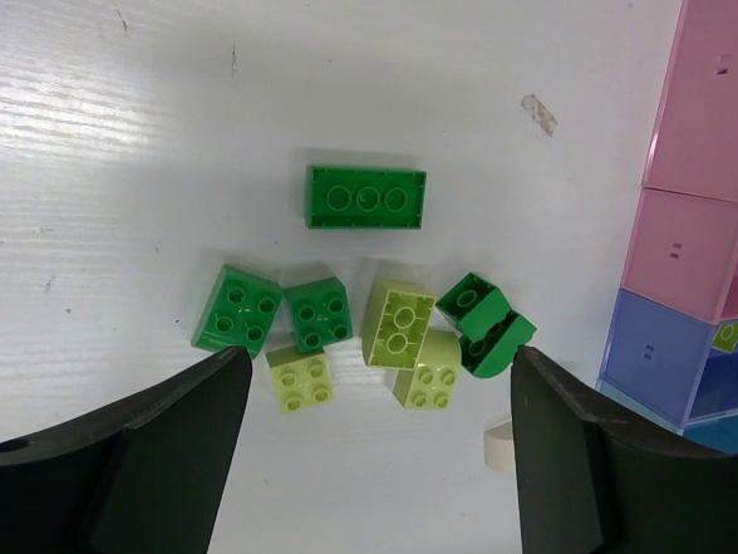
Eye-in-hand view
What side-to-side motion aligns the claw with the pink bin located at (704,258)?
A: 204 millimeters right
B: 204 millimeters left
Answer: A
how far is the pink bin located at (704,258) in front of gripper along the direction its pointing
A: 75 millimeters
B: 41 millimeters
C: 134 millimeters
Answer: C
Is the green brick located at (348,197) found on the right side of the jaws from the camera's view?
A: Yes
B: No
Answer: B
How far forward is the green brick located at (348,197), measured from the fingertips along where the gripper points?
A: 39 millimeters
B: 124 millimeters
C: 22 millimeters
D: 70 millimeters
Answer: B
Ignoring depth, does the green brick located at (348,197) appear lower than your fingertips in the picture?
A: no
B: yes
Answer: A
